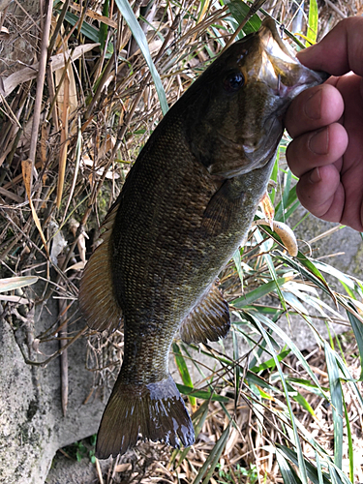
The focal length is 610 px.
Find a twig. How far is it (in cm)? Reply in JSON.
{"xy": [63, 353], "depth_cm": 48.6}
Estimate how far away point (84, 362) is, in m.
0.506
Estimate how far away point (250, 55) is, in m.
0.270
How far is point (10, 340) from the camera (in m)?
0.432
